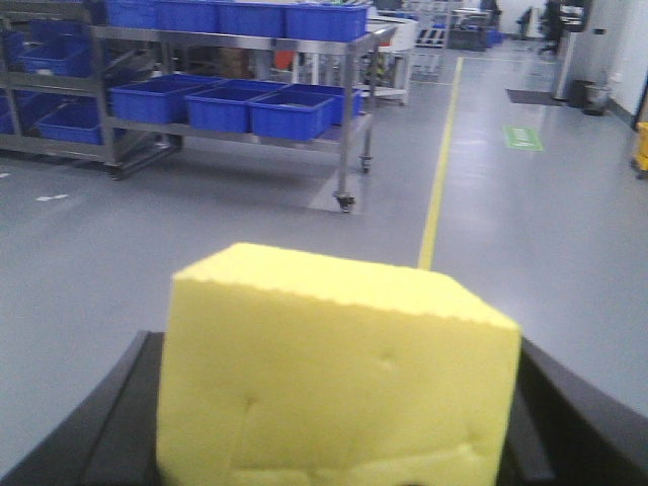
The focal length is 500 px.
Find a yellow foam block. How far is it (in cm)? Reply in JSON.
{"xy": [334, 369], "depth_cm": 7.7}
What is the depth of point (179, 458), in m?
0.079
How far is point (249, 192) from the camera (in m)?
2.932
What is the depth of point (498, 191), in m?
3.041
